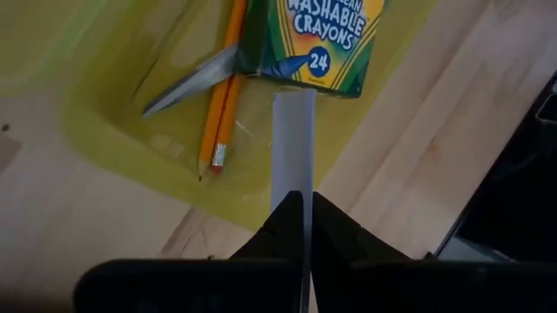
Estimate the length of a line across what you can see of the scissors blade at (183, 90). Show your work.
Real size ≈ 6.1 cm
Opposite edges: (143, 117), (236, 56)
Apparent size = √((236 − 143)² + (117 − 56)²) = 111 px
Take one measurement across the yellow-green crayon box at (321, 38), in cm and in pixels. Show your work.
Real size ≈ 7.7 cm
Opposite edges: (245, 22), (371, 49)
Apparent size = √((371 − 245)² + (49 − 22)²) = 129 px
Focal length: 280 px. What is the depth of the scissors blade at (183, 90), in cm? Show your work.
Distance = focal length × real size ÷ apparent size = 280 × 6.1 ÷ 111 = 15.4 cm
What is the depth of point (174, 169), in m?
0.17
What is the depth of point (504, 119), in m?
0.36
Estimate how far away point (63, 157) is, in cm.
13.7
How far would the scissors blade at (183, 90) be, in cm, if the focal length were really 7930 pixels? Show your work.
Distance = focal length × real size ÷ apparent size = 7930 × 6.1 ÷ 111 = 435.8 cm
